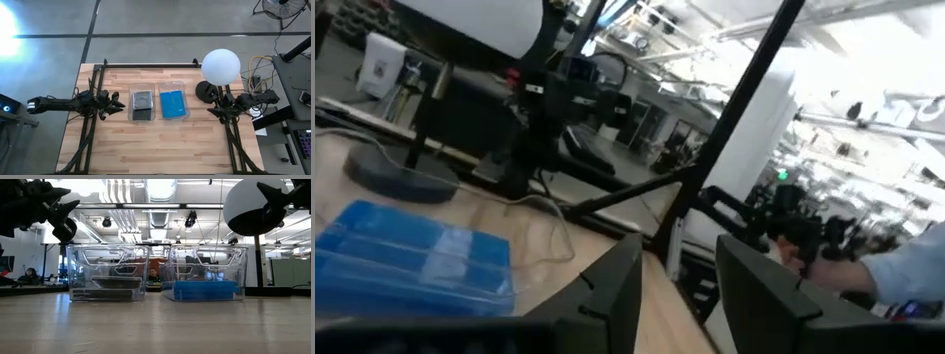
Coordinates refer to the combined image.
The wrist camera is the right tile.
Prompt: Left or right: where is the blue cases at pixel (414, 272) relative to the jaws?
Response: Left.

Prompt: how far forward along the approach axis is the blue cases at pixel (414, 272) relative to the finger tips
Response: About 0.164 meters, forward only.

